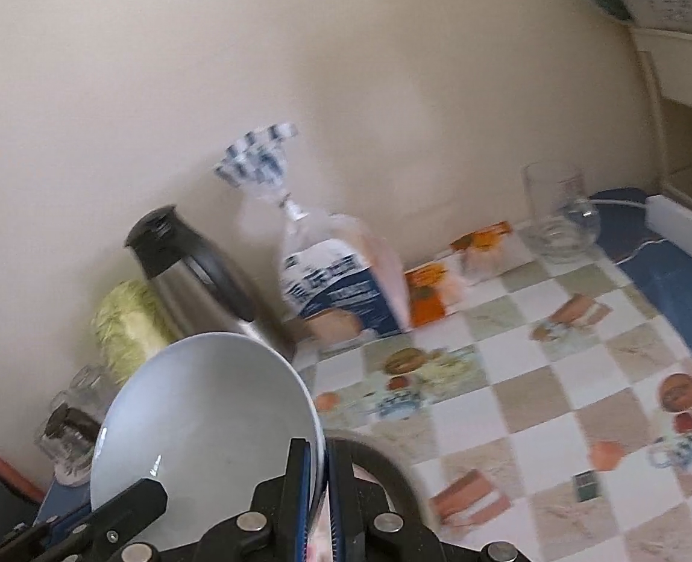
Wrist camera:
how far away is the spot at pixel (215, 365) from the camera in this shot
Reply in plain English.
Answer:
Roughly 16.0 cm from the viewpoint.
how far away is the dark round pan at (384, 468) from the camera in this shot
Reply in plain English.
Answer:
Roughly 25.5 cm from the viewpoint.
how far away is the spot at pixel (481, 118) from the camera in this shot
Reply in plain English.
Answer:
Roughly 46.9 cm from the viewpoint.
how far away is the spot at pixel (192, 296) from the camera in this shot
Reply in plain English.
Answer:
Roughly 42.7 cm from the viewpoint.
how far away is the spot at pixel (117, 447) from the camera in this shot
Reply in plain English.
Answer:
Roughly 14.2 cm from the viewpoint.
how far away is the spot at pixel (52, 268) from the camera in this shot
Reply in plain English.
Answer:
Roughly 55.2 cm from the viewpoint.
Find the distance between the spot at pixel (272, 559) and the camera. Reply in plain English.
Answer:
I'd say 6.0 cm.
